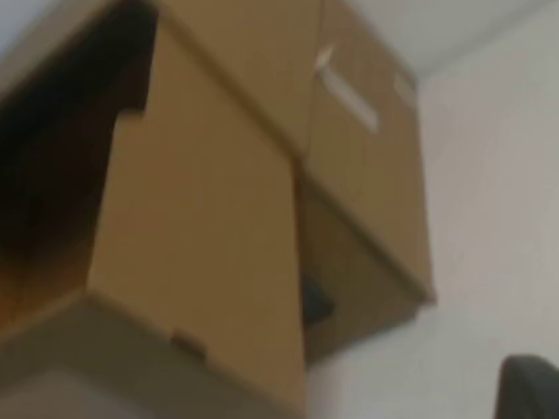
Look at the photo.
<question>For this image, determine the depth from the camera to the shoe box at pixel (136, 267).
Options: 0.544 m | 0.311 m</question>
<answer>0.311 m</answer>
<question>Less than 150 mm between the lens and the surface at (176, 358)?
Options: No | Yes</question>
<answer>No</answer>
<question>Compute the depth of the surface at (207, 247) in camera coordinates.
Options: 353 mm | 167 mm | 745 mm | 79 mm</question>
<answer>353 mm</answer>
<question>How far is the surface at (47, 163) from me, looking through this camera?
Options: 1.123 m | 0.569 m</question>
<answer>0.569 m</answer>
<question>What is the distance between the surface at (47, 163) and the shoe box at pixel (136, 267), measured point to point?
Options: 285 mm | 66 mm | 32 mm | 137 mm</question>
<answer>285 mm</answer>
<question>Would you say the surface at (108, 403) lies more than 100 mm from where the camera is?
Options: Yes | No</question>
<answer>Yes</answer>
